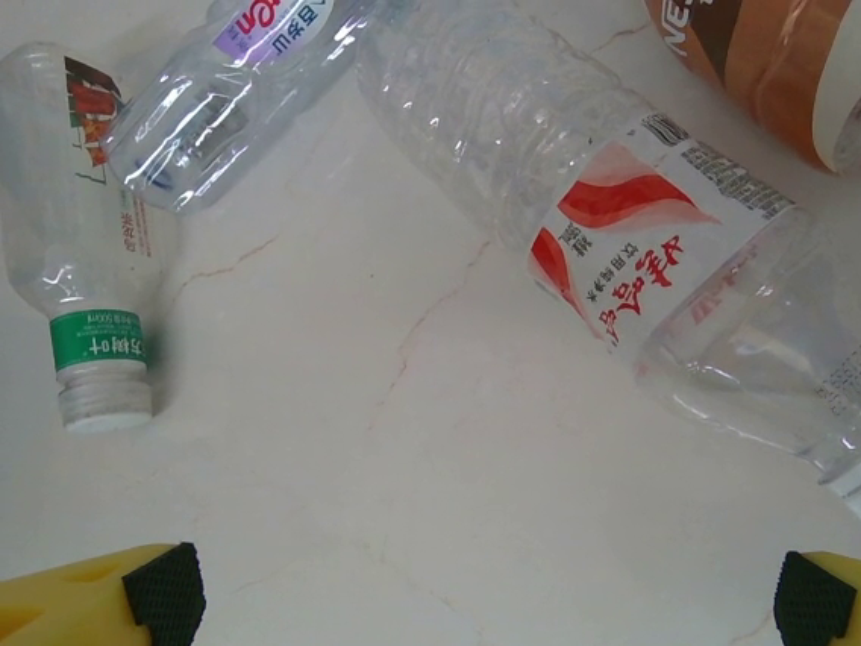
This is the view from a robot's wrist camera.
In terms of the image's left and right, which way does the green-banded bottle at (91, 228) go to reach the brown-labelled bottle at (788, 61)?
right
Looking across the image horizontally, which side of the purple-labelled bottle at (228, 76) are the gripper fingers on?
right
Considering only the vertical axis of the image, is the green-banded bottle at (91, 228) down or up from the purple-labelled bottle at (228, 76)?
down
